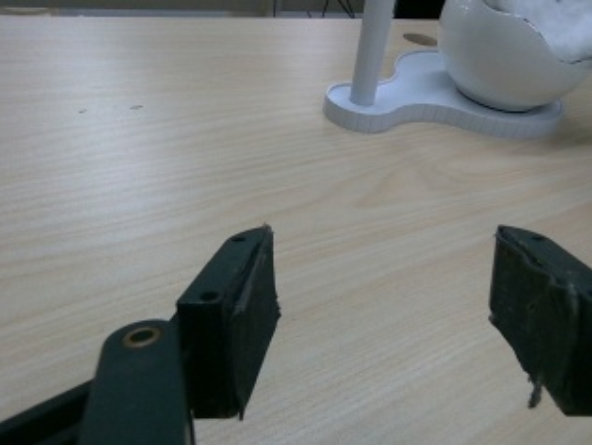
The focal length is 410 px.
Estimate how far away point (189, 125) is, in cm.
27.9
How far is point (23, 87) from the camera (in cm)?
28.0
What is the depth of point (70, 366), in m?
0.145
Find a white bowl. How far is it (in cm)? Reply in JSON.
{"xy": [509, 74], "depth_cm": 31.6}
